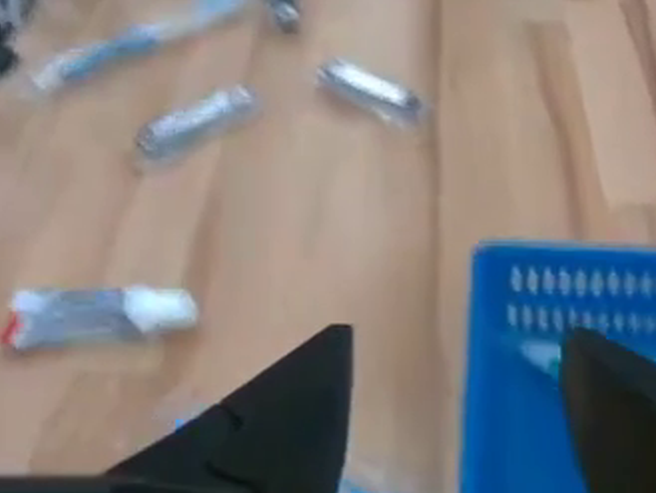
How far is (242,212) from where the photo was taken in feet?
1.258

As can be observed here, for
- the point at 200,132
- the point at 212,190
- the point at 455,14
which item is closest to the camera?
the point at 212,190

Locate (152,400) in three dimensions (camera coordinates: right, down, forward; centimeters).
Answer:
(-8.1, 7.2, 31.8)

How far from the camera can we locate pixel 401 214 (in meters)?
0.365

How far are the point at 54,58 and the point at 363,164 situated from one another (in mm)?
265

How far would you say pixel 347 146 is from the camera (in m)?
0.404

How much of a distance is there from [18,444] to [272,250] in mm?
149

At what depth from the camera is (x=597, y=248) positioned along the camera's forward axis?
262 mm

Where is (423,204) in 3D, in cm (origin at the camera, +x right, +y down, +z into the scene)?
(5.5, -2.4, 36.6)

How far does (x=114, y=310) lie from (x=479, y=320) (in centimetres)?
17.9

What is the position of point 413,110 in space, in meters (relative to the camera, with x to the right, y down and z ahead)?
(0.056, -0.088, 0.415)

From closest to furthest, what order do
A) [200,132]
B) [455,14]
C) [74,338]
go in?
1. [74,338]
2. [200,132]
3. [455,14]

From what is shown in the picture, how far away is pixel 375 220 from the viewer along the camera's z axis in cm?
36.4

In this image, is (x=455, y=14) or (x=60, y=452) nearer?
(x=60, y=452)

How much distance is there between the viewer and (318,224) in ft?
1.213

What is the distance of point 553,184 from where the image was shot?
0.361 meters

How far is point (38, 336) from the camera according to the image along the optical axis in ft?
1.118

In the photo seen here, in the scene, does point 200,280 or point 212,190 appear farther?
point 212,190

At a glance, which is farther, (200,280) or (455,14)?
(455,14)

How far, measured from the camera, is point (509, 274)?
27.8 cm

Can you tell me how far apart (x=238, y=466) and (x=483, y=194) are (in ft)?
1.054

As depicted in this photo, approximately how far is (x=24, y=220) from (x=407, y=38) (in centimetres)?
27.6

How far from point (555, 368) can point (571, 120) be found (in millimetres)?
178
